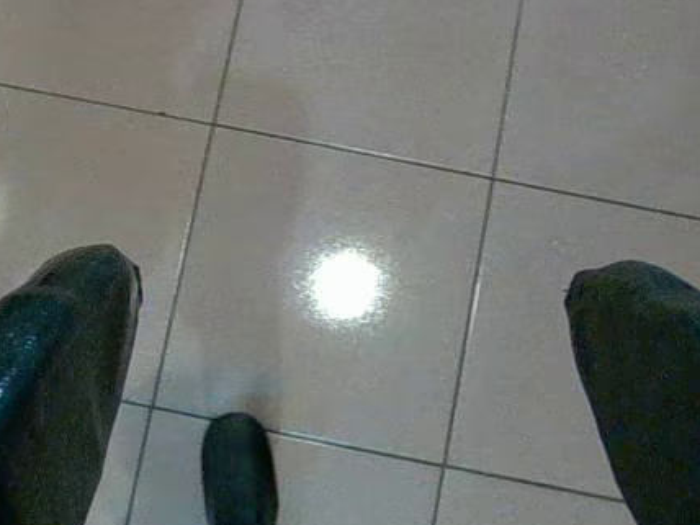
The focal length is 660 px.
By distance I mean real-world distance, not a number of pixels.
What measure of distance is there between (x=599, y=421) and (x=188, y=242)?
1.973 ft

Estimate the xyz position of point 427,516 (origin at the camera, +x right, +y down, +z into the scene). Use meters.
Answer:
(0.074, 0.246, 0.654)

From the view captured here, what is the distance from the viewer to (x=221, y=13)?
2.281ft

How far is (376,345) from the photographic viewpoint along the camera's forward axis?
0.670m

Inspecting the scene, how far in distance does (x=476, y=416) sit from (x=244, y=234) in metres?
0.295

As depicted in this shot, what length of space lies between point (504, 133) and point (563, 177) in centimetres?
7.6

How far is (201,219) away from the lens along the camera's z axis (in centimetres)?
66.8

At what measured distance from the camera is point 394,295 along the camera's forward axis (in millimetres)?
678

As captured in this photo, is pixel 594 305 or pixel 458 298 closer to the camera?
pixel 594 305

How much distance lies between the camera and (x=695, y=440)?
76 millimetres

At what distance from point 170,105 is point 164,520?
0.422 metres

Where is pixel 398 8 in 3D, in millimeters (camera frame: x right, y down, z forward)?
(51, -273, 713)

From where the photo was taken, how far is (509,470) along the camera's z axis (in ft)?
2.184

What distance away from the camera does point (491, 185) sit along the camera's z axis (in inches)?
27.61

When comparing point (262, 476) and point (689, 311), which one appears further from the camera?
point (262, 476)

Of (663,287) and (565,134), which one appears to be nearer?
(663,287)

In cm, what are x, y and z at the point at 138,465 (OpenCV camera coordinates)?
(-21.0, 20.1, 63.7)

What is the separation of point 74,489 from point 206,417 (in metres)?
0.599

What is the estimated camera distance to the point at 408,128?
0.700m

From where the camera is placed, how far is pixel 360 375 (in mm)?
665

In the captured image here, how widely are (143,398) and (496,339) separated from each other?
0.359 meters
